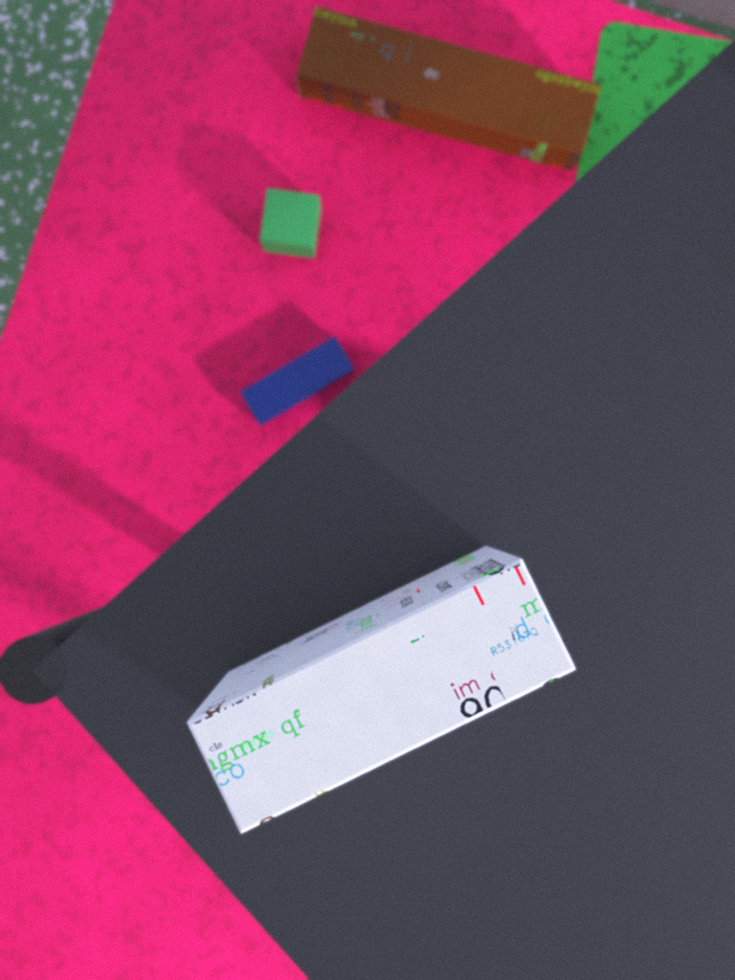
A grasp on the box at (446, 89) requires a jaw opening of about 0.055 meters.
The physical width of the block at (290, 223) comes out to 0.036 meters.
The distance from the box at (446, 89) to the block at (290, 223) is 0.130 meters.
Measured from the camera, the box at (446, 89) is 0.686 meters away.
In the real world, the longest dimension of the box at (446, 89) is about 0.187 meters.
